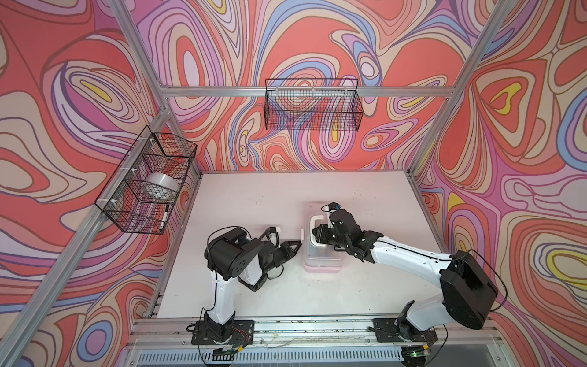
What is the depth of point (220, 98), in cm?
97.0
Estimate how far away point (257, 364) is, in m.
0.693
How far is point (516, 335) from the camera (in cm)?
68.4
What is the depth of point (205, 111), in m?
1.005
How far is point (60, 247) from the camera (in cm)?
53.8
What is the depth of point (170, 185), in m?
0.749
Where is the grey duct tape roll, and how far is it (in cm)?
(165, 180), 75.1 cm
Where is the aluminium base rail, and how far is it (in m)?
(287, 340), 0.736 m
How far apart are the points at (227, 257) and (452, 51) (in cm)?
105.1
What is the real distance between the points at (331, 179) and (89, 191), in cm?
100.0
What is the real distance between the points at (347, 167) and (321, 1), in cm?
73.8
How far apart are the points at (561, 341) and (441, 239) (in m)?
0.485
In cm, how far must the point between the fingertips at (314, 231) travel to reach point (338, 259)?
13.6
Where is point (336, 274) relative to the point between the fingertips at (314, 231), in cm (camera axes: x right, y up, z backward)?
8.9, -16.6, -1.1
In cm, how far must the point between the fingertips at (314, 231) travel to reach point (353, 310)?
30.7
